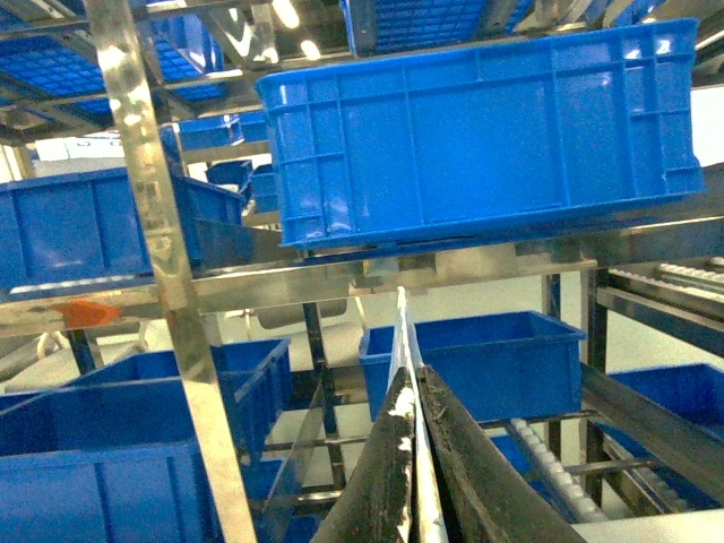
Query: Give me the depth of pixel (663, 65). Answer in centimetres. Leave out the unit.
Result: 42.7
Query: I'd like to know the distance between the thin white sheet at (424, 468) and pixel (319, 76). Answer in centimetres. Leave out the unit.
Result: 41.0
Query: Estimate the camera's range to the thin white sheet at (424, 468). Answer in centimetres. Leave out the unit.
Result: 7.9
